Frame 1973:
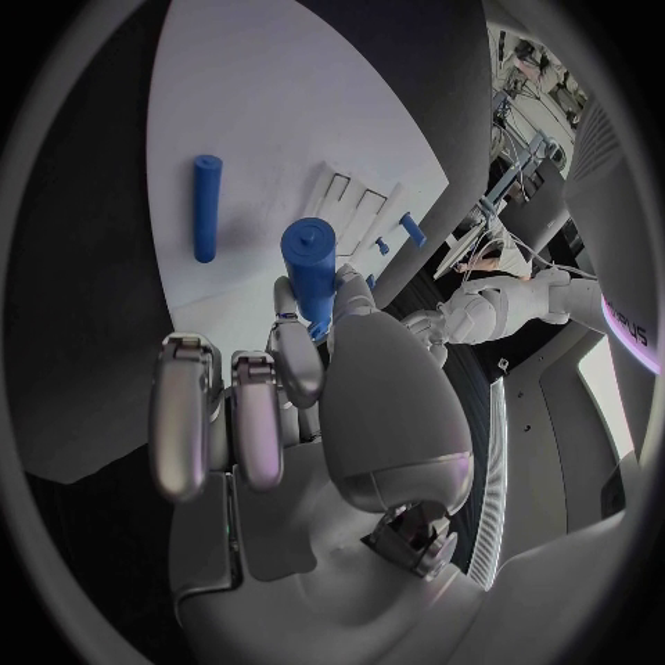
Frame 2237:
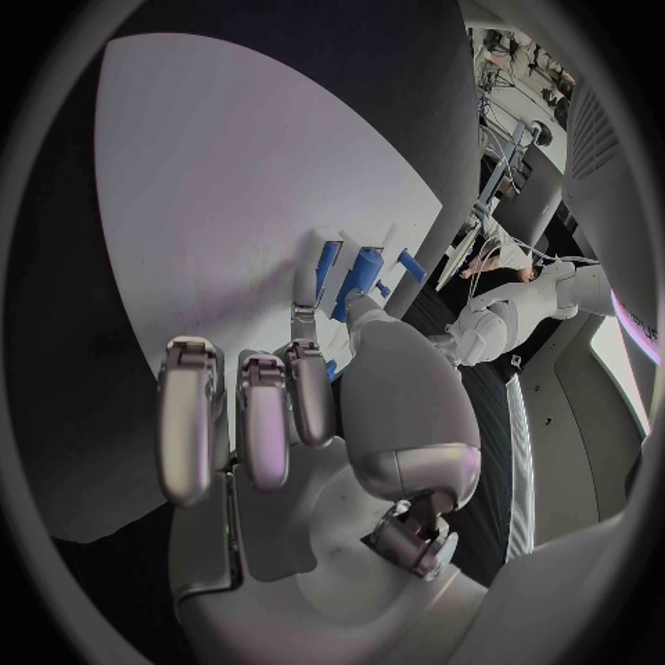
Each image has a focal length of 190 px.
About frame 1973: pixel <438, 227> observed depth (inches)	17.1
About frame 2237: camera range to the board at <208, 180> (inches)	2.3
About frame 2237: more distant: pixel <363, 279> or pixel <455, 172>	pixel <455, 172>
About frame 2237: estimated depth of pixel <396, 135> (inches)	4.4
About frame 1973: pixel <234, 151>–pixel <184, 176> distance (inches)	1.1
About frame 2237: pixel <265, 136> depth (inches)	2.5
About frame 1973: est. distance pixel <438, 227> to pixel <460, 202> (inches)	3.6
